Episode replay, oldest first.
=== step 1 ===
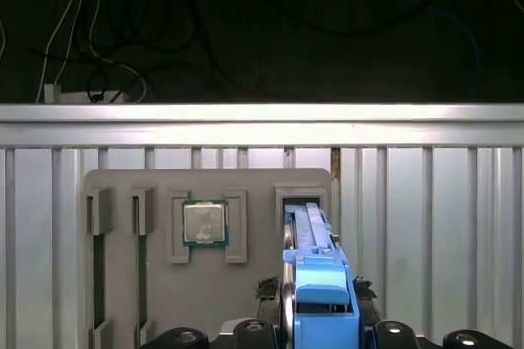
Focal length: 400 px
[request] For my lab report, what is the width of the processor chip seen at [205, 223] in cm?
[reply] 3.6
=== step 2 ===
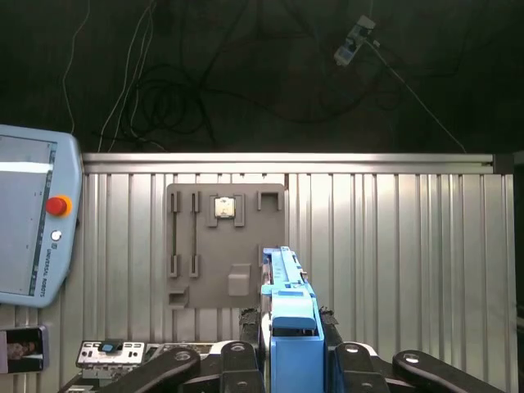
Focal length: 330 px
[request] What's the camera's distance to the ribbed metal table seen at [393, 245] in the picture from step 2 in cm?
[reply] 58.1
